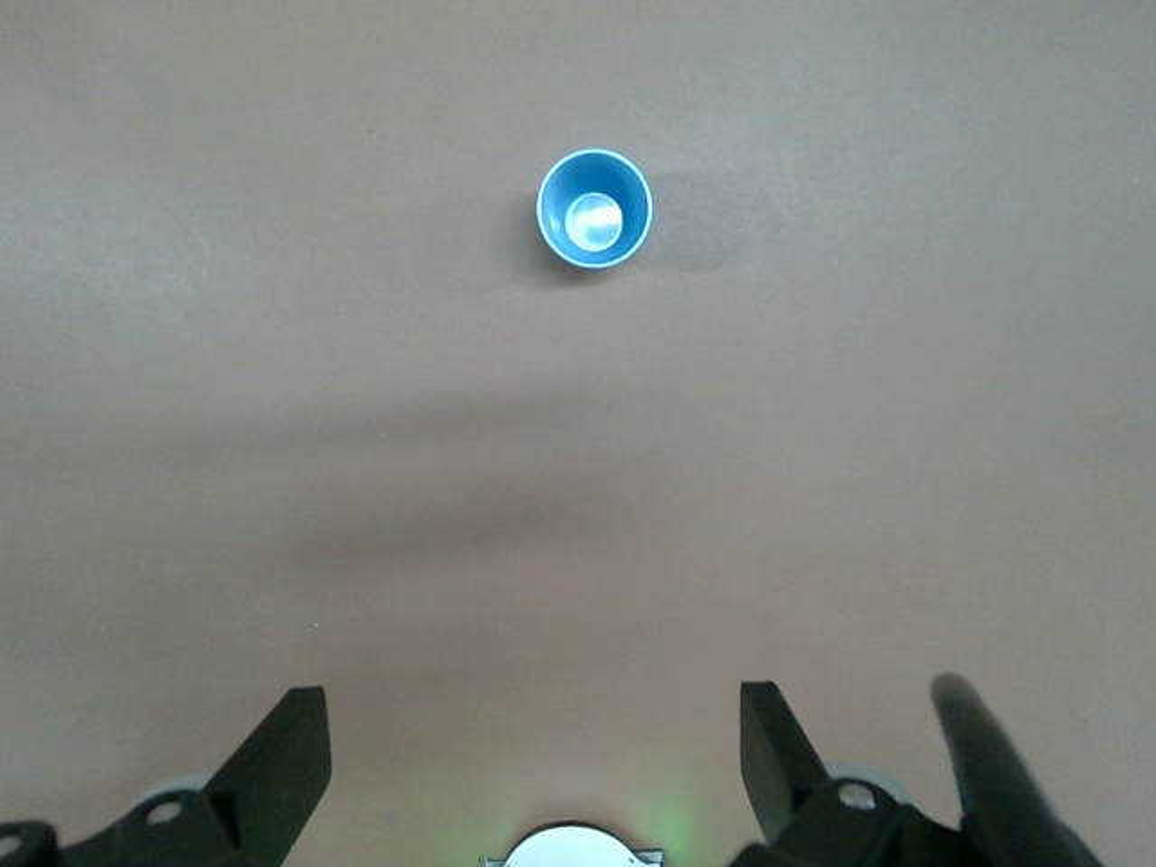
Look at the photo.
I need the width of the light-blue cup seen at <596, 206>. Measure in centimetres. No need to be exact.
9
Quick one: depth of the light-blue cup seen at <596, 206>? Measure in centimetres. No need to be exact.
57
